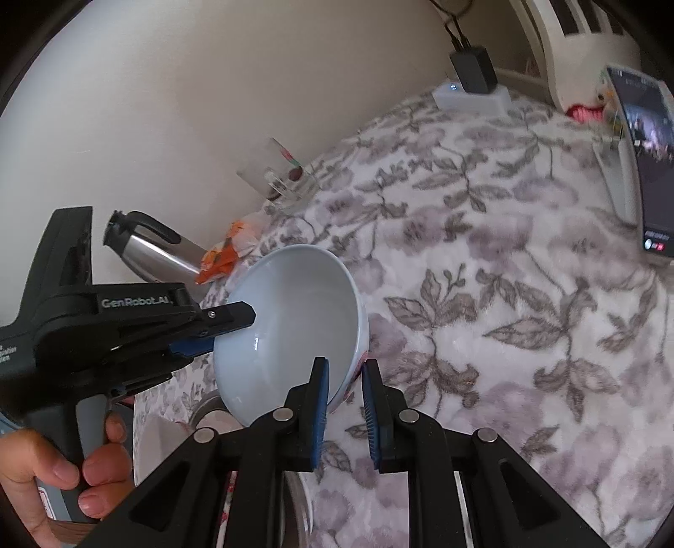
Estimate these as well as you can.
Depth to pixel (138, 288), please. 8.6cm
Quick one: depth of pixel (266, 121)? 39.7cm
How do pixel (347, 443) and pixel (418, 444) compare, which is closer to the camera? Pixel (418, 444)
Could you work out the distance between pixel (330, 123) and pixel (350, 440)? 51.3cm
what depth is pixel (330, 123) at 42.3cm
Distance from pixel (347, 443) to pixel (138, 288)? 19.1cm
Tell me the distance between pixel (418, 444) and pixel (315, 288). 12.5cm
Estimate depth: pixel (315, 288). 17.2cm
